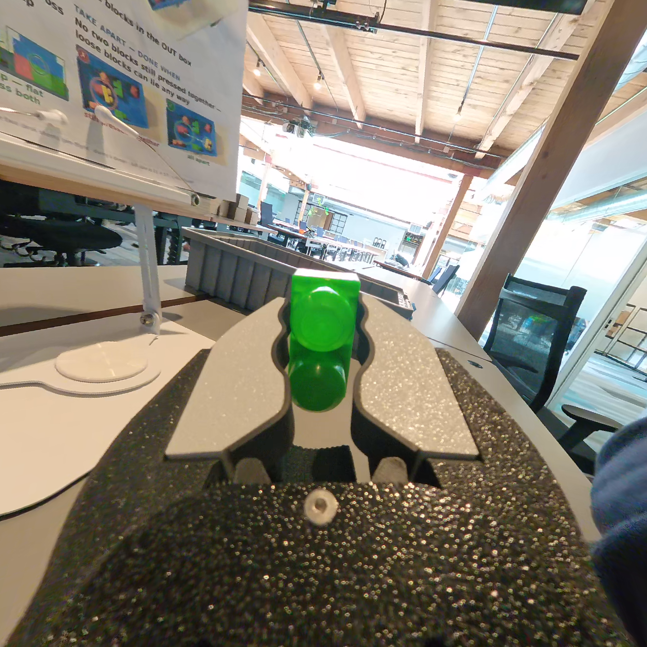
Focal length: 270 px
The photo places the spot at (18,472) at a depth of 0.14 m.
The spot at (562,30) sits 2.40 m from the camera.
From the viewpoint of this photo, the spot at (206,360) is 0.09 m away.
